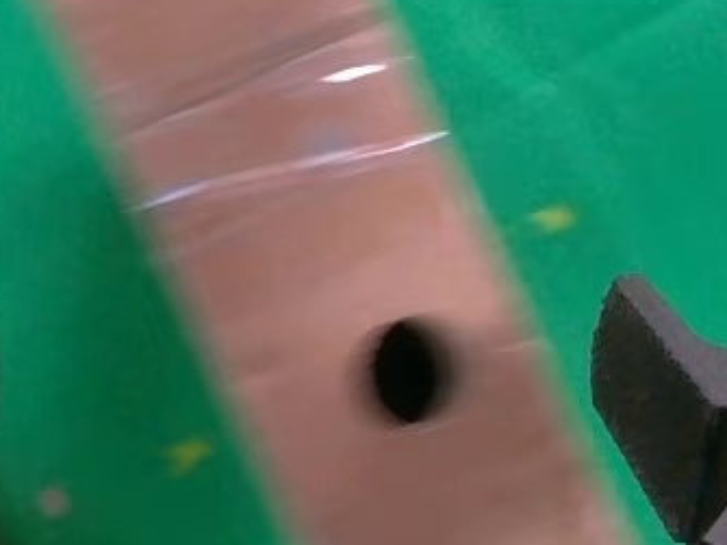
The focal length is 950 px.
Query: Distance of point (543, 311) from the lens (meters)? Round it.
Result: Approximately 0.45 meters.
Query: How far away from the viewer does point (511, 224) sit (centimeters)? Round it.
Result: It's roughly 45 centimeters from the lens.
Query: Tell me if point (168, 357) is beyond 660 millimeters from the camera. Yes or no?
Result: no
